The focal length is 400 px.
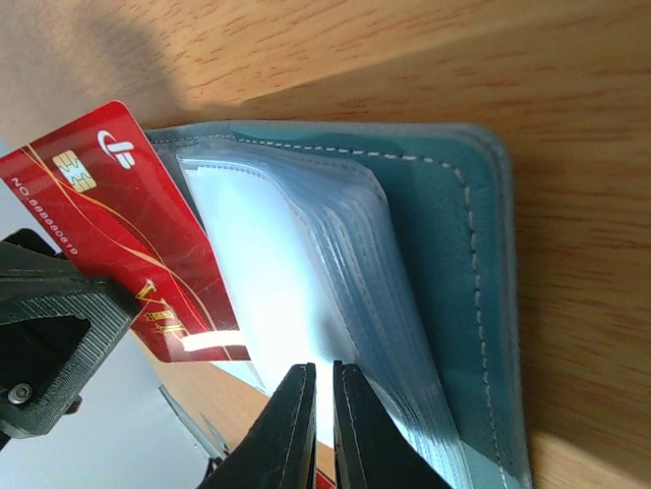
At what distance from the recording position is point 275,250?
0.280 feet

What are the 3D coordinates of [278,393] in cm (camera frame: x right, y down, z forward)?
(-0.8, 2.9, 7.5)

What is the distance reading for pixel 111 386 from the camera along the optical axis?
2.233ft

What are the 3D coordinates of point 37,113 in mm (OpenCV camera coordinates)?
(-172, -77, 239)

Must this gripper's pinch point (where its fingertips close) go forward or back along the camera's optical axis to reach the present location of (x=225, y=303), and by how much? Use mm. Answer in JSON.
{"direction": "forward", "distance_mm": 26}

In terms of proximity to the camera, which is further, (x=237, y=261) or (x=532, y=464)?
(x=237, y=261)

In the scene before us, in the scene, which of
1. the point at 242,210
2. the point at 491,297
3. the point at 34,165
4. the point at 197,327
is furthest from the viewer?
the point at 197,327

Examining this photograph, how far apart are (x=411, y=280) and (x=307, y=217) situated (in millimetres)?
21

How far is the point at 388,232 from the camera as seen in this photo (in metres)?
0.06

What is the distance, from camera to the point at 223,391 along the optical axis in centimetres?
28.8

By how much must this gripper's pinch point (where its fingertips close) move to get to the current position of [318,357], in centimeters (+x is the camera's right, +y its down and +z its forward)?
(-0.2, -0.5, 0.3)

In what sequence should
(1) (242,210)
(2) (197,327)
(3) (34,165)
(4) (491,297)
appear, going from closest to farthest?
(4) (491,297)
(1) (242,210)
(3) (34,165)
(2) (197,327)

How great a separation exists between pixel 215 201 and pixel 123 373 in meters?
0.72

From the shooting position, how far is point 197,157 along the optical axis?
0.09 m

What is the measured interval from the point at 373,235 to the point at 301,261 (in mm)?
22

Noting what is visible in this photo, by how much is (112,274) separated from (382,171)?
104 millimetres

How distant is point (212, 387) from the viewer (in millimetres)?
314

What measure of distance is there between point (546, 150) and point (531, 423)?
5.1 cm

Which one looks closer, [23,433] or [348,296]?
[348,296]

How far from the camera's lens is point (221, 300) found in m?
0.12

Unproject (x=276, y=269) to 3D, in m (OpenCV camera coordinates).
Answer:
(-0.010, 0.006, 0.089)

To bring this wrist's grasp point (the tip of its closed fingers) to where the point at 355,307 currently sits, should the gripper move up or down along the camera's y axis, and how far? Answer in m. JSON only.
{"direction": "up", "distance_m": 0.022}

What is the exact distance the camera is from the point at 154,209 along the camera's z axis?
0.356 ft

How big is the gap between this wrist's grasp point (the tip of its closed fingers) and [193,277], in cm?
5.1

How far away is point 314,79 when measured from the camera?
6.4 centimetres

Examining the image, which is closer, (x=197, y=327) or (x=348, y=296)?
(x=348, y=296)
